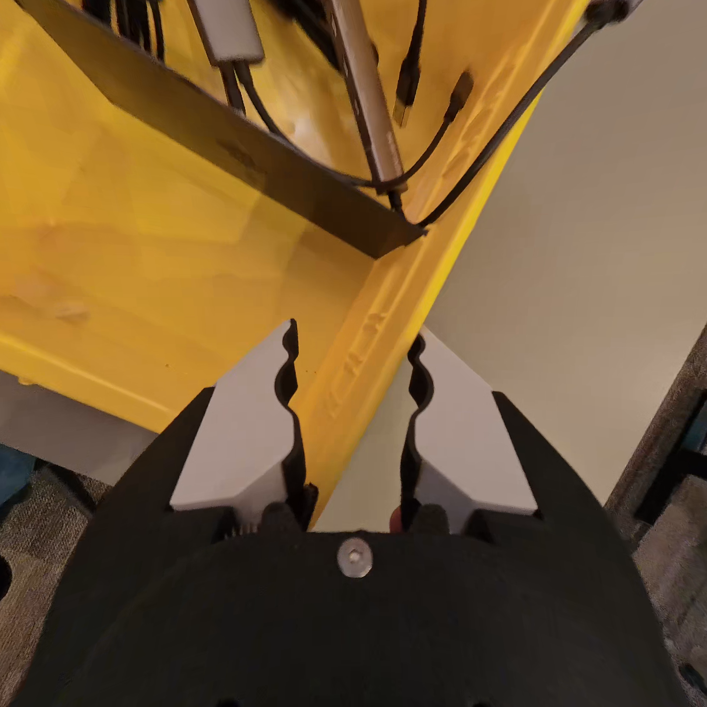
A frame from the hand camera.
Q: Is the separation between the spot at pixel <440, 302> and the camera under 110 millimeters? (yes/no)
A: No
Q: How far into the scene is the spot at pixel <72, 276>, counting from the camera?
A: 183 millimeters
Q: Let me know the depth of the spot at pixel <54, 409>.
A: 191 millimeters
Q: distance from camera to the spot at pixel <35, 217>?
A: 168 millimeters
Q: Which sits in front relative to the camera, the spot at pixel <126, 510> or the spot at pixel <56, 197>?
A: The spot at pixel <126, 510>
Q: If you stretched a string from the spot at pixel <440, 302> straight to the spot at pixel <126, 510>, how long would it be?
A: 210 millimeters
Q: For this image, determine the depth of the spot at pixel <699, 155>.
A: 246 millimeters
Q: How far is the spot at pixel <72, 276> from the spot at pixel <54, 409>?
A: 86 millimeters
